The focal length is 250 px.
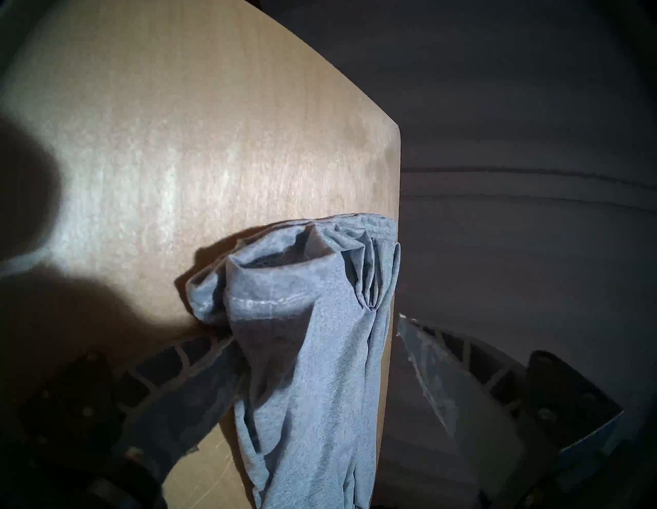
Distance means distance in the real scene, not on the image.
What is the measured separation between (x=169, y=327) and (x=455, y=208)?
2.764ft

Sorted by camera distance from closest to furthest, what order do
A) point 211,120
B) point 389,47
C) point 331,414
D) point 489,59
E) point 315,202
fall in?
1. point 211,120
2. point 315,202
3. point 331,414
4. point 489,59
5. point 389,47

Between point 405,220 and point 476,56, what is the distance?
557mm

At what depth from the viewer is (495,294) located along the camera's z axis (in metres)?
0.756

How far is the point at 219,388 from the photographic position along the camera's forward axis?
7.9cm

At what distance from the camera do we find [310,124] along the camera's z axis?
143 mm

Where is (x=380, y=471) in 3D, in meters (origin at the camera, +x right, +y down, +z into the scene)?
(0.287, 1.106, 1.099)

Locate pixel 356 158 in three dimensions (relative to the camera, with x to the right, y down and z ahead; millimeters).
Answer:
(27, -79, 204)

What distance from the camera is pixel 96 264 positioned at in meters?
0.060

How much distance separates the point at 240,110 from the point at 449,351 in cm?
12.1

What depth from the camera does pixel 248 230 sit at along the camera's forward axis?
10.9 cm

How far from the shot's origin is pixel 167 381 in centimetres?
6.2

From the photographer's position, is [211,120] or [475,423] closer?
[475,423]

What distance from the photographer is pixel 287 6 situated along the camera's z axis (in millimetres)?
865

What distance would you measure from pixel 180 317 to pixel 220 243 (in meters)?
0.031

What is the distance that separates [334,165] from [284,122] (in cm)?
5.7

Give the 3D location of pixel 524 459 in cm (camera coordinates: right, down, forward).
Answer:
(4.6, 4.7, 4.2)

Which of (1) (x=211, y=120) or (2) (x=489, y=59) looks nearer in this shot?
(1) (x=211, y=120)

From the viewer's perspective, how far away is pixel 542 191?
2.055 ft

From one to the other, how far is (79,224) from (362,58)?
1006mm

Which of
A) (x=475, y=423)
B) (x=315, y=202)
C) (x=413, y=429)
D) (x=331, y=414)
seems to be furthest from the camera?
(x=413, y=429)

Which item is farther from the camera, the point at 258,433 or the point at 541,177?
the point at 541,177

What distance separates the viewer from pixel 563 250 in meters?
0.632
